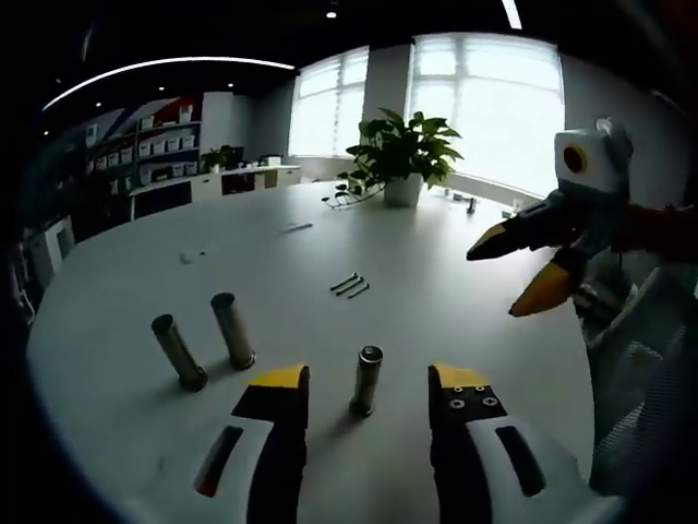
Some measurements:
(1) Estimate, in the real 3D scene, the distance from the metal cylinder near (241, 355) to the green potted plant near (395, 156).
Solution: 728 millimetres
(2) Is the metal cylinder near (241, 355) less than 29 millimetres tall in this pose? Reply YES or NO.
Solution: NO
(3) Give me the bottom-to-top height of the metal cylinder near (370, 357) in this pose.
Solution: 64 millimetres
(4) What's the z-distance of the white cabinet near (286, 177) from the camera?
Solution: 3174 millimetres
